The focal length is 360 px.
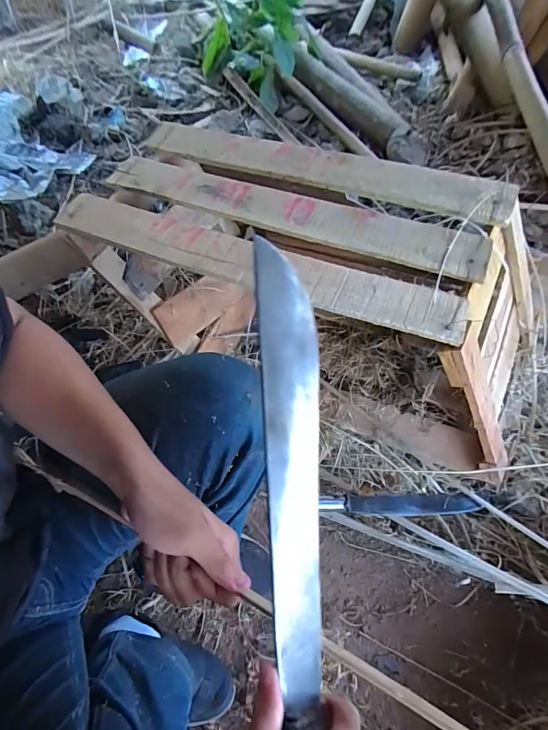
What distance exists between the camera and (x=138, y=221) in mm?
569

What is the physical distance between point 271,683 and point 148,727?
0.317 m

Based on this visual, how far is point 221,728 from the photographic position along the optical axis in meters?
0.466

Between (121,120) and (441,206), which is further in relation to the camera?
(121,120)

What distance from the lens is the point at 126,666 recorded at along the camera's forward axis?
393 mm

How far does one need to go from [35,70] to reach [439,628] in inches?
84.96

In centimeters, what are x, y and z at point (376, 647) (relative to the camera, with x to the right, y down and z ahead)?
(17.7, 49.6, 55.8)

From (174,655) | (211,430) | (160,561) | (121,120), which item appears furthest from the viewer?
(121,120)

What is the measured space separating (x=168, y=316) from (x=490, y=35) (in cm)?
109.5

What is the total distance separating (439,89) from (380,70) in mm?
202

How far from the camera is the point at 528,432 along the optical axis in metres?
0.744

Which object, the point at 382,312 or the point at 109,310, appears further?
the point at 109,310

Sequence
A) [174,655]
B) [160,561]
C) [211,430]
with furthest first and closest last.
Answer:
[174,655], [211,430], [160,561]

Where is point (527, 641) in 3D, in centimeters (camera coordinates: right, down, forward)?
(43.2, 48.1, 57.0)

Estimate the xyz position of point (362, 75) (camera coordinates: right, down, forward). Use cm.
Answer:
(28.9, -94.4, 144.1)

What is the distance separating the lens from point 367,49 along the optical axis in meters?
1.629

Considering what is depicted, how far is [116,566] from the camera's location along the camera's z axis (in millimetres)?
570

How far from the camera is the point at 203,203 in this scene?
2.010 ft

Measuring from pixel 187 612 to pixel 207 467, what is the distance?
1.458 ft

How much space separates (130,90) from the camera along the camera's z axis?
1.457 m

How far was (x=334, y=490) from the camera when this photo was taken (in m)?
0.658

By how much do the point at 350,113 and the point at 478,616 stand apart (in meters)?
1.428
